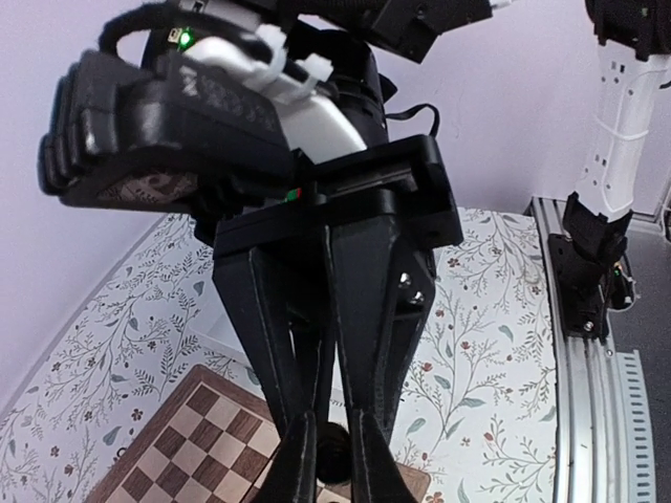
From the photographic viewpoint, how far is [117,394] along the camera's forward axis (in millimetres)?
383

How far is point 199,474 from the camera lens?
0.937 ft

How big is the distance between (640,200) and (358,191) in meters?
0.725

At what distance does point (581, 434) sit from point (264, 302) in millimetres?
381

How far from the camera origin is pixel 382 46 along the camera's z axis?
155 millimetres

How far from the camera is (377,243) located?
0.337 ft

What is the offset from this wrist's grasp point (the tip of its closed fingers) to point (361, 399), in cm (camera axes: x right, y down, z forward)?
(0.8, -0.9, 0.1)

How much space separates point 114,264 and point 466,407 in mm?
623

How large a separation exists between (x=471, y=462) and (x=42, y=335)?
0.641m

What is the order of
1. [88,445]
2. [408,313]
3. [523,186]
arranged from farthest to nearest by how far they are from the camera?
1. [523,186]
2. [88,445]
3. [408,313]

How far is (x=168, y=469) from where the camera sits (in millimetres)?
288

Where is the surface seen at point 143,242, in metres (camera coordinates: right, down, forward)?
(-0.366, -0.008, 0.626)

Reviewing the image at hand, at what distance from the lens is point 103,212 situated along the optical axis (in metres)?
0.561

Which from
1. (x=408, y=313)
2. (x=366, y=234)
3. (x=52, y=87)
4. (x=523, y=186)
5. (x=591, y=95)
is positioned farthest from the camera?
(x=523, y=186)

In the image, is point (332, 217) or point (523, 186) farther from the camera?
point (523, 186)

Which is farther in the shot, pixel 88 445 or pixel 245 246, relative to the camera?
pixel 88 445

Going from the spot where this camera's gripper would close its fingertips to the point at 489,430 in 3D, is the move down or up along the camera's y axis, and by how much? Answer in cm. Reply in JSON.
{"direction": "down", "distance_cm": 13.9}

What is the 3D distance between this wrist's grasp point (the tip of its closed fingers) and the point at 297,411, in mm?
28

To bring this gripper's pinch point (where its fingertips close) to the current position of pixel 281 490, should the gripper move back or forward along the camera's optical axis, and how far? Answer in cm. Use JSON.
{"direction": "back", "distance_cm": 3.6}

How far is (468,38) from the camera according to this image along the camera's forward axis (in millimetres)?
460

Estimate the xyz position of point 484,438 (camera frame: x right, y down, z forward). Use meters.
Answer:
(0.156, 0.197, 0.308)

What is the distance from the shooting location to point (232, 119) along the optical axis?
6.8 centimetres

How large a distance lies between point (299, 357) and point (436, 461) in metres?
0.258

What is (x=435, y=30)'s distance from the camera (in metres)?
0.139

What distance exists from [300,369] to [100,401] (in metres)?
0.411

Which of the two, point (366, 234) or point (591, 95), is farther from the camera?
point (591, 95)

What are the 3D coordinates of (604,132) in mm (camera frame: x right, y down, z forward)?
(278, -117, 281)
